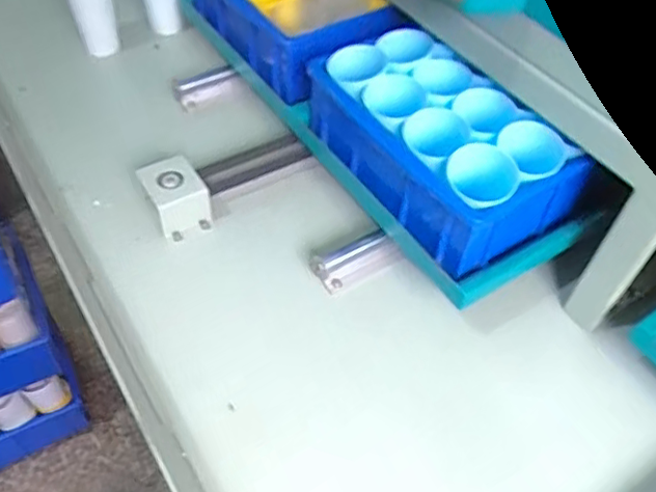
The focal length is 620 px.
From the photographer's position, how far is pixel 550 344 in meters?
0.655

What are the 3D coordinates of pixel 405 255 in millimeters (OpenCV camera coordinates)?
(85, 11, 677)

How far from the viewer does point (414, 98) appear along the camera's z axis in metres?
0.638

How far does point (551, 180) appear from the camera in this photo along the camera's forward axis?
1.852ft

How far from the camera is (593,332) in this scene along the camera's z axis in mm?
644

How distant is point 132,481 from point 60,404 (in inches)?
7.21

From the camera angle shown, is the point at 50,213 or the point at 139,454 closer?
the point at 50,213

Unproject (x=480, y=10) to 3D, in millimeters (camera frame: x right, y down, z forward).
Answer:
(126, -195, 511)

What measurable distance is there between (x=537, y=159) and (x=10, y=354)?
782 millimetres

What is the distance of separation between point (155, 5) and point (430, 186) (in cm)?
60.0

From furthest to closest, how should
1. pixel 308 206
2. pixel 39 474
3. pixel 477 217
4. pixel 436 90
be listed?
1. pixel 39 474
2. pixel 308 206
3. pixel 436 90
4. pixel 477 217

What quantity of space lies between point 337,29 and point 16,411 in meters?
0.779

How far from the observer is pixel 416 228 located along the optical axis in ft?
2.018

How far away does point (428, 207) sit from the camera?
58.4 centimetres

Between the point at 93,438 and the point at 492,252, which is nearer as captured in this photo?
the point at 492,252

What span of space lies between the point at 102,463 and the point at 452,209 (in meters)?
0.851

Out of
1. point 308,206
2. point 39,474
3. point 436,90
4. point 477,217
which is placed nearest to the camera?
point 477,217

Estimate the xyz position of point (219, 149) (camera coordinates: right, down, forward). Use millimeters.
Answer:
(-161, -143, 920)

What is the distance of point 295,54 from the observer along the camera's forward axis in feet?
2.295

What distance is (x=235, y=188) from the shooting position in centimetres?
73.9

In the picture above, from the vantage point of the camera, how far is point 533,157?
0.566 m

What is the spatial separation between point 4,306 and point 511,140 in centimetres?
69.8

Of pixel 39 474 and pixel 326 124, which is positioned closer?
pixel 326 124
